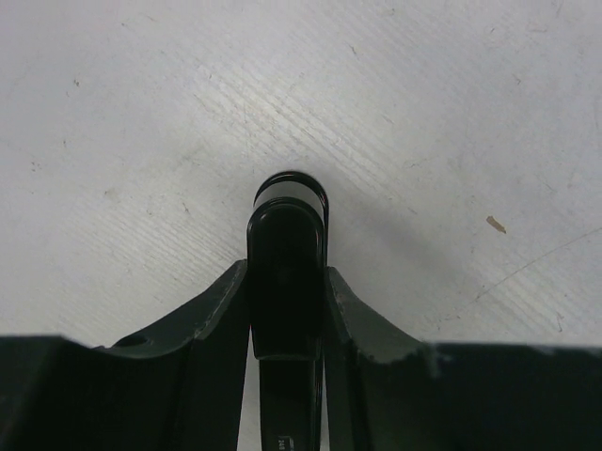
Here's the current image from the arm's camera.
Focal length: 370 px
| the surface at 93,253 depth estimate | 0.19 m |
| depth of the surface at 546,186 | 0.18 m |
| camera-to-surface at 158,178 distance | 0.18 m |
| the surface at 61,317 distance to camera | 0.19 m |
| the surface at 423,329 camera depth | 0.19 m |
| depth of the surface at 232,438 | 0.09 m |
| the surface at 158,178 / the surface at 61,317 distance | 0.09 m |
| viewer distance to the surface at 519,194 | 0.18 m |
